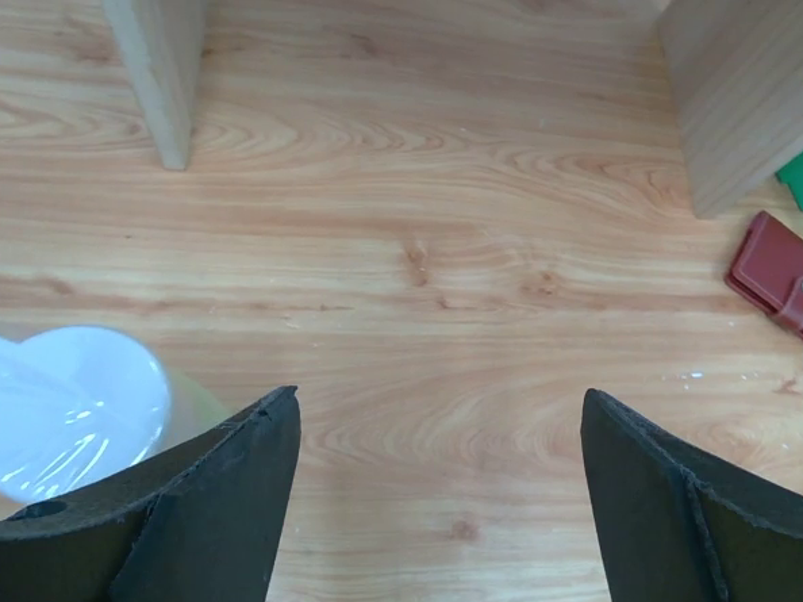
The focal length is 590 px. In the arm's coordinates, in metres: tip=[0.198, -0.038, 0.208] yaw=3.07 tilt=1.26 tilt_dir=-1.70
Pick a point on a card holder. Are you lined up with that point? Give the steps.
Card holder: at (786, 278)
Where the gripper would land if lowered straight down: (367, 482)
Error right in the image: about 0.299 m
Error up in the image: about 0.155 m
Image right, in the arm's axes = (cos(yaw), sin(yaw)) = (cos(3.07), sin(3.07)) = (-0.997, 0.072)
Image up, in the arm's axes = (-sin(yaw), cos(yaw)) = (-0.072, -0.997)
Move = error right * image right + error up * image up = 0.299 * (-0.997, 0.072) + 0.155 * (-0.072, -0.997) = (-0.309, -0.133) m
Target = tip + move = (0.198, -0.038) + (-0.309, -0.133) = (-0.111, -0.171) m
Distance to move = sqrt((-0.309)^2 + (-0.133)^2) = 0.336 m
Lined up (within 0.02 m)? 0.336 >= 0.02, so no
